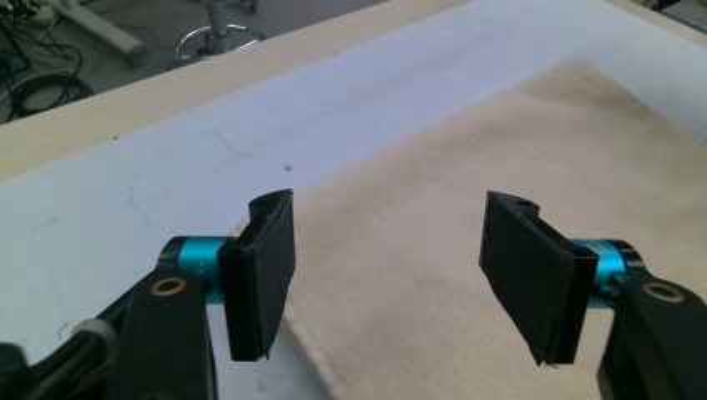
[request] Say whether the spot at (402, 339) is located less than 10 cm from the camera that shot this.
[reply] no
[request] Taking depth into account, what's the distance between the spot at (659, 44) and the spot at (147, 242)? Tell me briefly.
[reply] Between the spot at (659, 44) and the spot at (147, 242), the distance is 56.9 cm.
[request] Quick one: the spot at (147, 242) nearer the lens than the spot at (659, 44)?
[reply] yes
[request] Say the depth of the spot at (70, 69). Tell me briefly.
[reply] The z-distance from the camera to the spot at (70, 69) is 122.9 cm.
